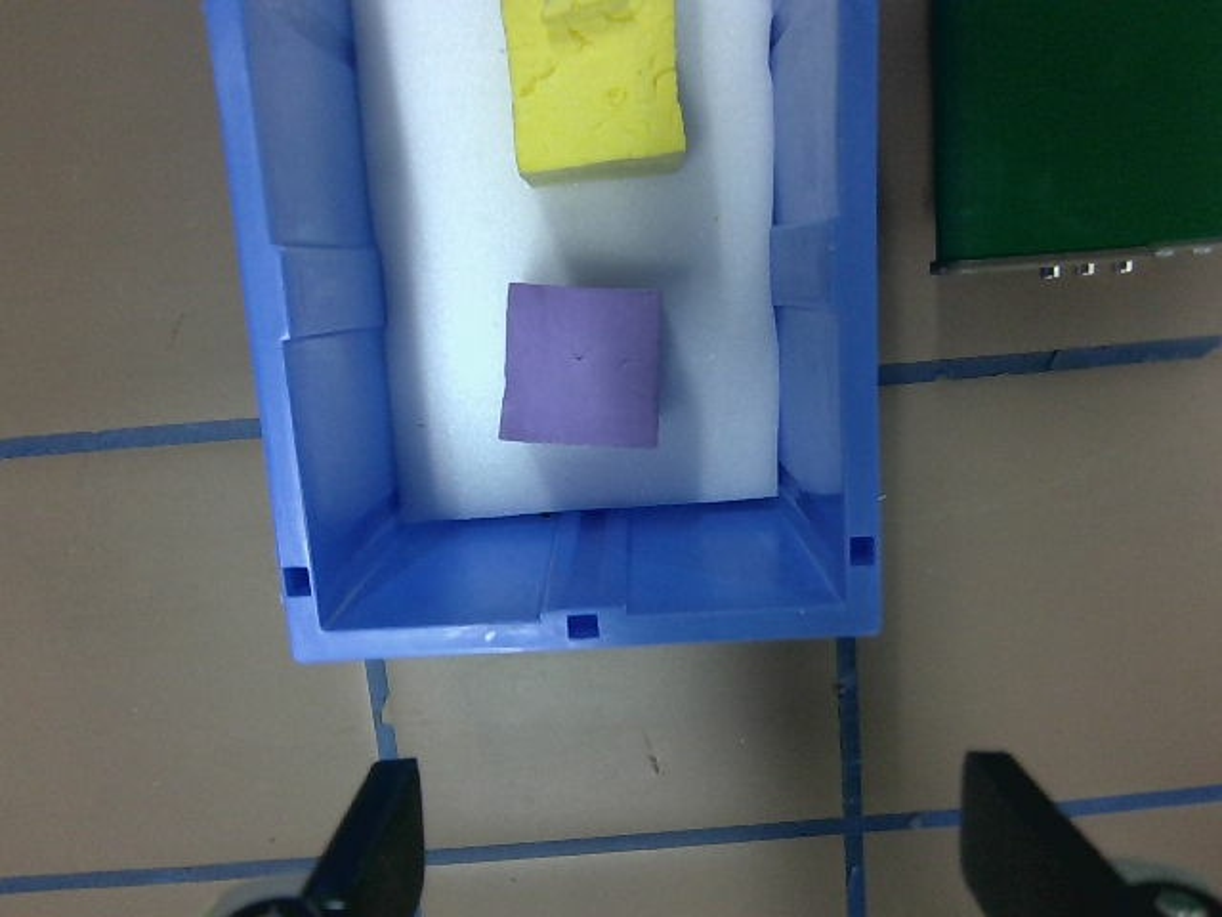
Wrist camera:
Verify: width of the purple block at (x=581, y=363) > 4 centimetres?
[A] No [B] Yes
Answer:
[B]
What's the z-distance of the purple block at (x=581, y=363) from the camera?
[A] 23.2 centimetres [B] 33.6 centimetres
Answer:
[B]
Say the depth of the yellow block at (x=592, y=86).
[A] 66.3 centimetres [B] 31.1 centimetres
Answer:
[B]
